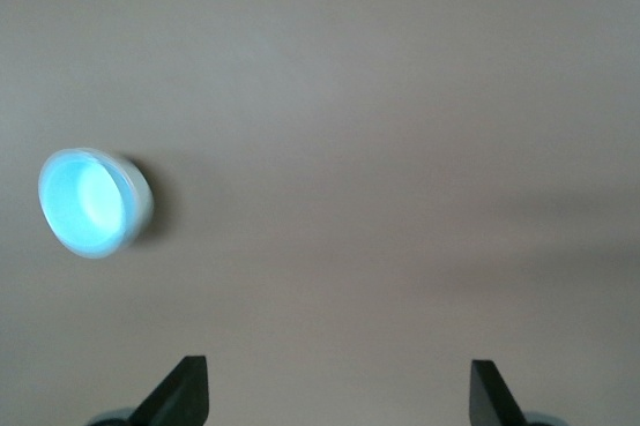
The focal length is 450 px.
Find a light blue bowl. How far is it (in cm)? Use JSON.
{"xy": [94, 192], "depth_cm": 58.4}
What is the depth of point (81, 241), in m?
0.562
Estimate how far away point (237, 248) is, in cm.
58.1
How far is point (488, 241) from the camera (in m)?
0.536
